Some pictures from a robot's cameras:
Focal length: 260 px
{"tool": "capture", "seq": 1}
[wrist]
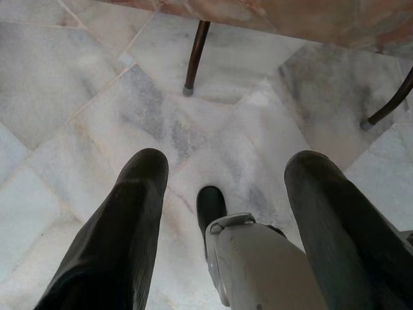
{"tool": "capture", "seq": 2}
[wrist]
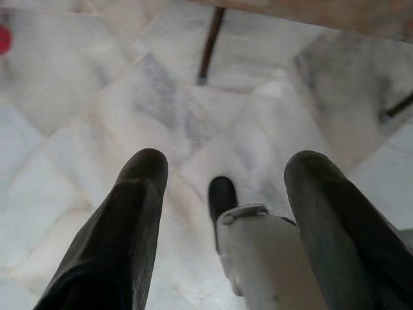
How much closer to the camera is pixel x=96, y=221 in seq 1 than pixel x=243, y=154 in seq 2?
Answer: 578 mm
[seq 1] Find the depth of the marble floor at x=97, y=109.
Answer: ~636 mm
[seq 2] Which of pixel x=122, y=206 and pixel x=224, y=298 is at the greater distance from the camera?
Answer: pixel x=224, y=298
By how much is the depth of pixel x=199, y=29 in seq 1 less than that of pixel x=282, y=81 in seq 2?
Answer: 152 mm
